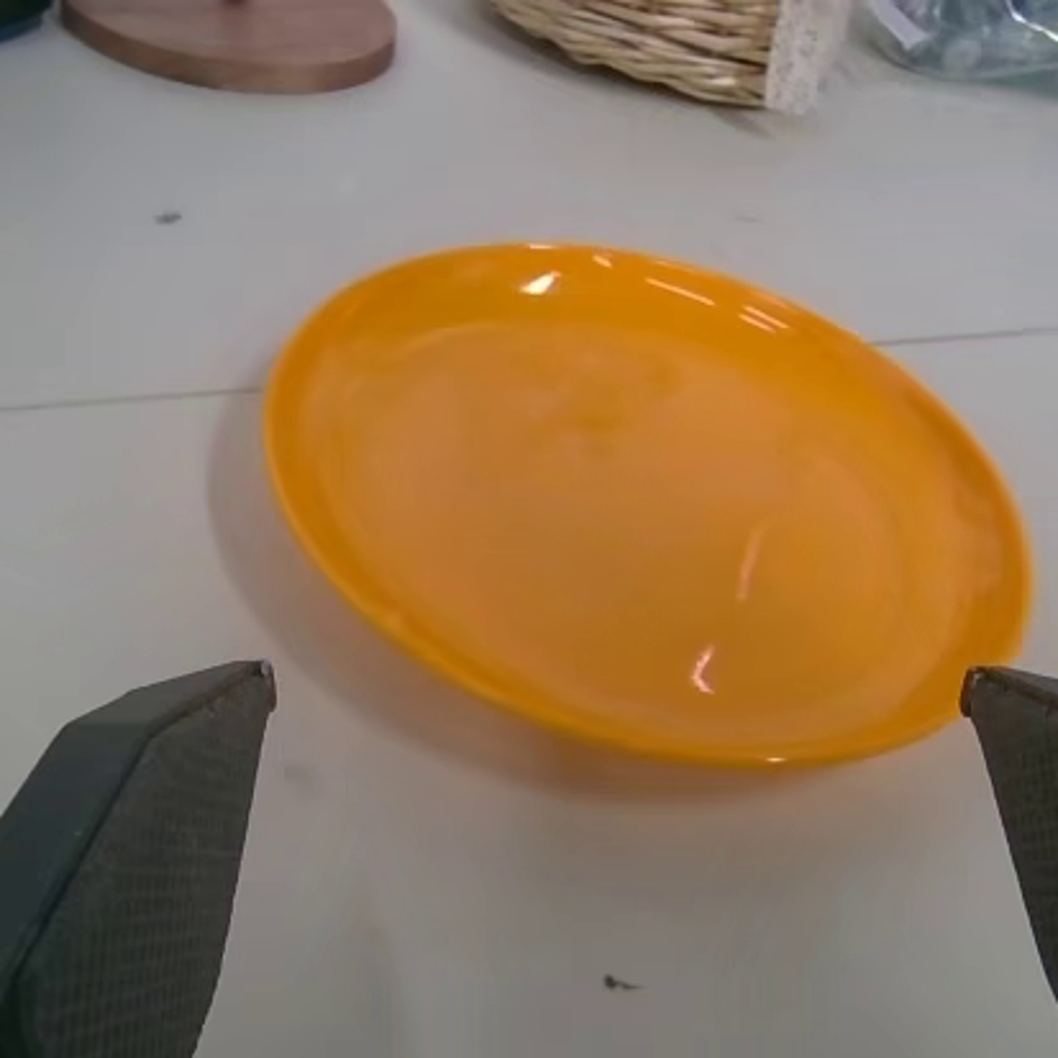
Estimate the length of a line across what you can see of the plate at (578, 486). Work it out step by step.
Real size ≈ 18.8 cm
Endpoints: (267, 404), (1025, 604)
Size in pixels = √((1025 − 267)² + (604 − 404)²) = 784 px
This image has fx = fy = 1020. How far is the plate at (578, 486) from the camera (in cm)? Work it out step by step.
Distance = focal length × real size / size in pixels = 1020 × 18.8 / 784 = 24.5 cm
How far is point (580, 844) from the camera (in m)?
0.19
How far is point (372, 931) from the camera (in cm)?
17.0
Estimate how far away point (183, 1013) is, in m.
0.08
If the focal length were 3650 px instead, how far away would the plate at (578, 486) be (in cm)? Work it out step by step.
Distance = focal length × real size / size in pixels = 3650 × 18.8 / 784 = 87.5 cm
